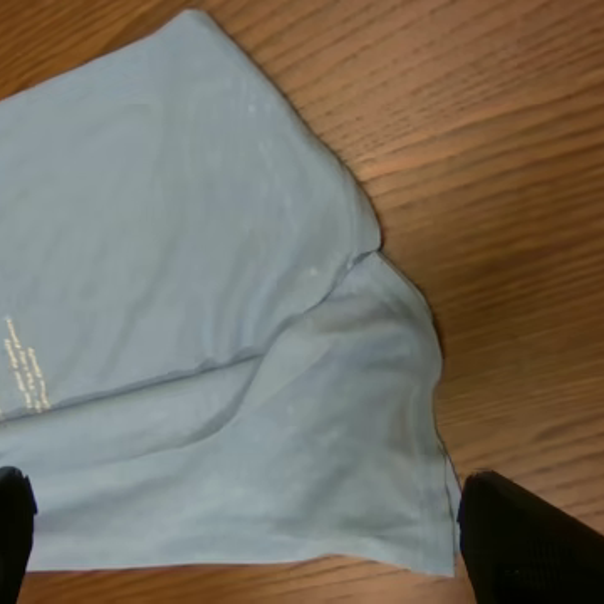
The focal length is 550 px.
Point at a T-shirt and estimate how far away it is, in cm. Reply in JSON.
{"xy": [99, 287], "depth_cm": 34.7}
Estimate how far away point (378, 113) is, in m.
0.277
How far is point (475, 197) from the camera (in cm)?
27.2
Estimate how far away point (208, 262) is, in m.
0.321
